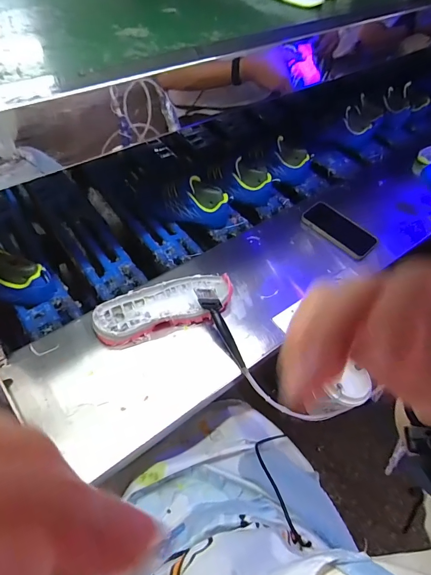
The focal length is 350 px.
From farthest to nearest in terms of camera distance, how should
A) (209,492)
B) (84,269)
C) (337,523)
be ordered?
(84,269), (209,492), (337,523)

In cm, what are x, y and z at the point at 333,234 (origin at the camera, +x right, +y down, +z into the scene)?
(25.9, -11.7, 76.8)

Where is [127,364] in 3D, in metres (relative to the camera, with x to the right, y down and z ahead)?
(-0.145, 0.127, 0.578)

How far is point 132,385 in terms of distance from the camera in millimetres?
554

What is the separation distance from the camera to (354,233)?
0.771 meters

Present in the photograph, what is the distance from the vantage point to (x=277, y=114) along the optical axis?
1094mm

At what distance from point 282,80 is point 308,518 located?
0.971 metres

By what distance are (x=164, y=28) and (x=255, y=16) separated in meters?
0.167

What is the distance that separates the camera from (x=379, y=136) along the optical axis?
108.1cm

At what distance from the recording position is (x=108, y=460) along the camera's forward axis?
0.473 metres

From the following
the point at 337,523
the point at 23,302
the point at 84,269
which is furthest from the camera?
the point at 84,269

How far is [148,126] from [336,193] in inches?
20.36

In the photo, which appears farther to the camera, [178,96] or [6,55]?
[178,96]

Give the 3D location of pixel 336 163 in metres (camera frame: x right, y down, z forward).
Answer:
(0.344, -0.353, 1.000)

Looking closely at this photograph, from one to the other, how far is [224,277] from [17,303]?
1.249 ft

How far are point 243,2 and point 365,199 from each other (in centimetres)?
49.7

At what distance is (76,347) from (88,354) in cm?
2.3

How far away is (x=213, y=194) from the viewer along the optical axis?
767 mm

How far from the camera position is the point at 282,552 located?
36.3 centimetres

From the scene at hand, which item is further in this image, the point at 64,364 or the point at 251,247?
the point at 251,247

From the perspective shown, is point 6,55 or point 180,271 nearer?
point 6,55

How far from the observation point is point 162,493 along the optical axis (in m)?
0.550

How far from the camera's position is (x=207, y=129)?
1.039m
